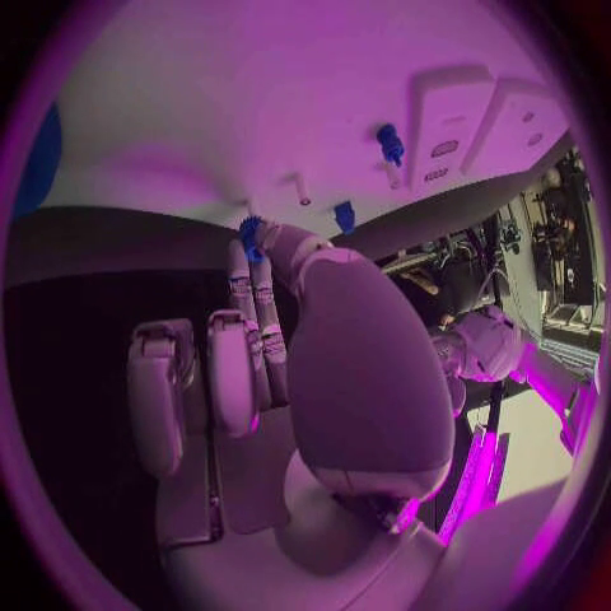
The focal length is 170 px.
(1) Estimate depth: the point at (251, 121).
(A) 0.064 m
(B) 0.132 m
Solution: A
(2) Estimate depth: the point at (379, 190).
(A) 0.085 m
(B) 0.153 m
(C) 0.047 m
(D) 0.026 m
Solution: B
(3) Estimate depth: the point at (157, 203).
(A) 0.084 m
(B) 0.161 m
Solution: A
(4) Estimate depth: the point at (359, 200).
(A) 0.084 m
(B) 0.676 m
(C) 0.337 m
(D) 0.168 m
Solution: D
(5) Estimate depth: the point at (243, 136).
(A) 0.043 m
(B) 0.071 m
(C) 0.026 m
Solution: B
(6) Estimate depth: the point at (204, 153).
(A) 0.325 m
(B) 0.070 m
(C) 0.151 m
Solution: B
